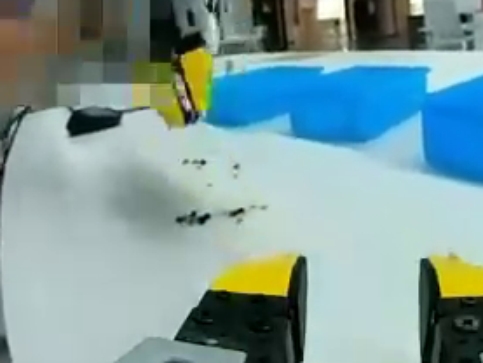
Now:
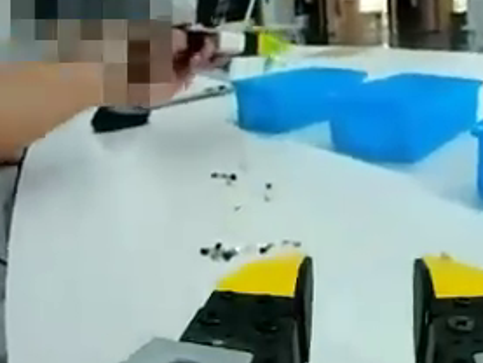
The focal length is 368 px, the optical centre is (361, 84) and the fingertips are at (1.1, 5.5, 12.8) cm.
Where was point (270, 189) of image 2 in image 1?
[238, 169]
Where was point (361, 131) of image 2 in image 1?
[319, 118]
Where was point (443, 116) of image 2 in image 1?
[395, 100]
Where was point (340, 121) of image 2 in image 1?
[300, 111]
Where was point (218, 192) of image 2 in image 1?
[190, 175]
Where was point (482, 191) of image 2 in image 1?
[428, 158]
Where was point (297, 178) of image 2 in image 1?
[262, 160]
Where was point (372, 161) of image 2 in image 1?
[329, 142]
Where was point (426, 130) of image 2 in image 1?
[379, 113]
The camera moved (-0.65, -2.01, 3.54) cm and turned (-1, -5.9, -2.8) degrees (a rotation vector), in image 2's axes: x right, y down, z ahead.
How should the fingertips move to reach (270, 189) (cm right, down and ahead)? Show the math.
Same point in image 1: (238, 169)
Lens distortion: small
Without the rotation = (238, 169) rotated by (1, 5.9, 2.8) degrees = (276, 155)
Shift in y = 155 - 189 = -34 px
Pixels from centre = 155 - 84 = 71 px
Depth = (focal length * move down - pixels from centre * move ahead) / shift = (368 * (-2.01) - 71 * 3.54) / (-34) = (-739.68 - 251.34) / (-34) = -991.02 / (-34) = 29.1 cm
Right of the camera ~ -7.6 cm
Down from the camera ~ 8.8 cm
From the fingertips = (right, down, depth) - fingertips = (-7.6, 8.8, 29.1) - (1.1, 5.5, 12.8) = (-8.7, 3.3, 16.3) cm
Between the fingers? no
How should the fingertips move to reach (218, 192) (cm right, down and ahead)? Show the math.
Same point in image 1: (190, 175)
Lens distortion: significant, but it mostly cancels in the depth
Without the rotation = (190, 175) rotated by (1, 5.9, 2.8) degrees = (231, 157)
Shift in y = 157 - 192 = -35 px
Pixels from centre = 157 - 84 = 73 px
Depth = (focal length * move down - pixels from centre * move ahead) / shift = (368 * (-2.01) - 73 * 3.54) / (-35) = (-739.68 - 258.42) / (-35) = -998.1 / (-35) = 28.5 cm
Right of the camera ~ -12.1 cm
Down from the camera ~ 9.2 cm
From the fingertips = (right, down, depth) - fingertips = (-12.1, 9.2, 28.5) - (1.1, 5.5, 12.8) = (-13.2, 3.7, 15.7) cm
Between the fingers? no
